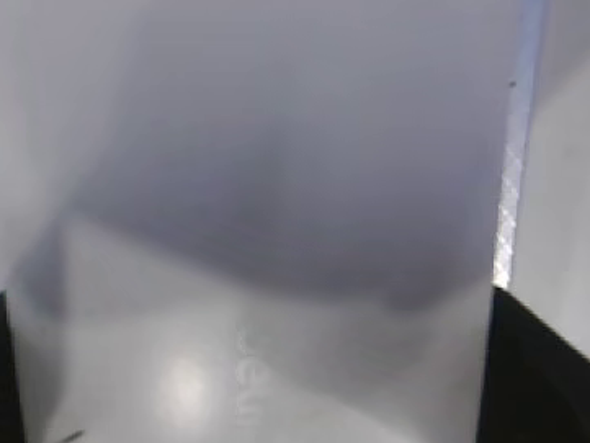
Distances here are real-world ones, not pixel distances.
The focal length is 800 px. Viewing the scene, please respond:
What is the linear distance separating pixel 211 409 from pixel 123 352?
0.050ft

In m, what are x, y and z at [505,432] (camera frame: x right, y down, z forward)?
(0.025, 0.025, 0.099)

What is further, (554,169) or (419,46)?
(554,169)

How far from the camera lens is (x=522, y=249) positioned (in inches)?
6.14

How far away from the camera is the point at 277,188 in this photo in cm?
10.0

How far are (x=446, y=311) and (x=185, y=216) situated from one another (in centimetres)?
3.6

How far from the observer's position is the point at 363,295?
10.6 cm

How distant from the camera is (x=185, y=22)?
0.092 metres

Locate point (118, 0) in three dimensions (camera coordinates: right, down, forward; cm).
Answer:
(-2.0, -2.5, 9.0)

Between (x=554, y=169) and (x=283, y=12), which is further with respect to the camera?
(x=554, y=169)

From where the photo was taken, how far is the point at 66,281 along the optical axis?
4.01 inches

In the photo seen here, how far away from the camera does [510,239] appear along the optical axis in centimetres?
15.4

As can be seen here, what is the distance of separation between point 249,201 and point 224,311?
16 mm

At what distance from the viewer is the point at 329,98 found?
9.6 centimetres

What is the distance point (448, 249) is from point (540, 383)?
0.068 ft

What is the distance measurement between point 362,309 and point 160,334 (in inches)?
1.05

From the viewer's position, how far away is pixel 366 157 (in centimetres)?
9.9

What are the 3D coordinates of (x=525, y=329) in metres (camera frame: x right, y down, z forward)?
(0.028, 0.013, 0.101)

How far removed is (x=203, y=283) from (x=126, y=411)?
2.2 cm

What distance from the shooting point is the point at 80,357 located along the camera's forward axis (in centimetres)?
10.6
